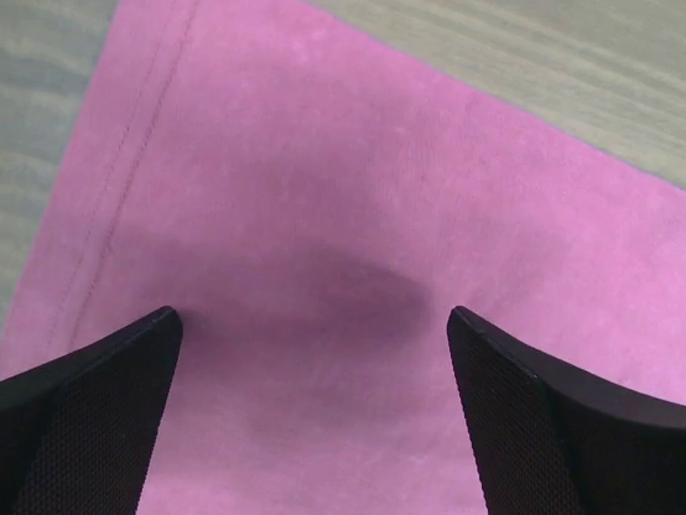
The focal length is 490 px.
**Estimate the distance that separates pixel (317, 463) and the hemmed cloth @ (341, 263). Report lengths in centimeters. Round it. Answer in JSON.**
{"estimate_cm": 7}

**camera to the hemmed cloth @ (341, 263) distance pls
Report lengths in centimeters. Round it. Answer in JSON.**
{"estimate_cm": 15}

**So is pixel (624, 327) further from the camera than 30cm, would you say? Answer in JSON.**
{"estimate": false}

